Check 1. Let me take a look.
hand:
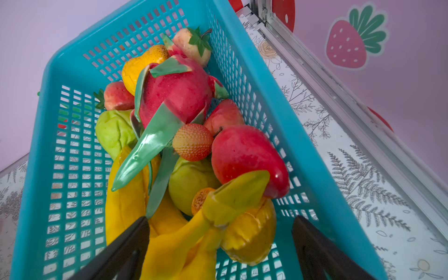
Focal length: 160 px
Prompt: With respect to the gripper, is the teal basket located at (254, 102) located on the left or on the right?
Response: Right

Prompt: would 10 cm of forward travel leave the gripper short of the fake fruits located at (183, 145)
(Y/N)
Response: N

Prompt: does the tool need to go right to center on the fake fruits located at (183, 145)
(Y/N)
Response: N

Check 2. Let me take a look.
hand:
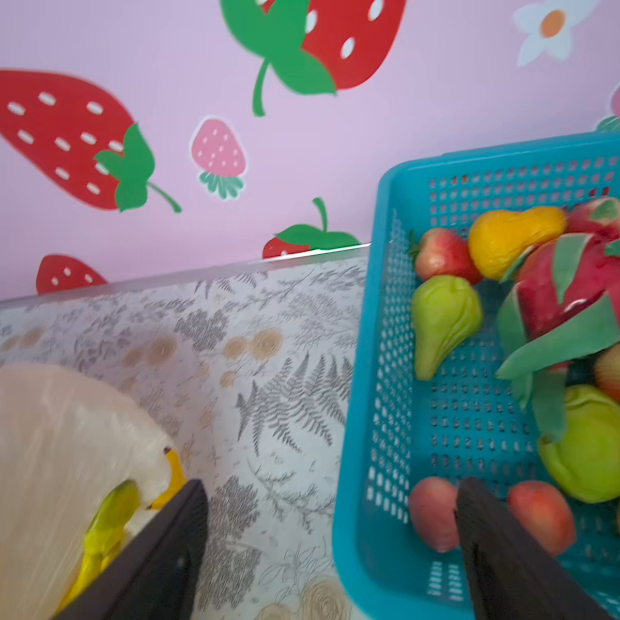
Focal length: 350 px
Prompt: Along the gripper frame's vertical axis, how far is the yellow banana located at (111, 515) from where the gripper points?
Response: Down 14.5 cm

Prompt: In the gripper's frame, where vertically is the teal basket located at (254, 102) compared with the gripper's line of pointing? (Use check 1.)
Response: Up 4.8 cm

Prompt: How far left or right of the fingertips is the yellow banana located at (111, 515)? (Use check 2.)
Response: Left 15.2 cm

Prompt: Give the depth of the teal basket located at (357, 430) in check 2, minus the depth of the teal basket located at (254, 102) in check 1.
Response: 6.8 cm

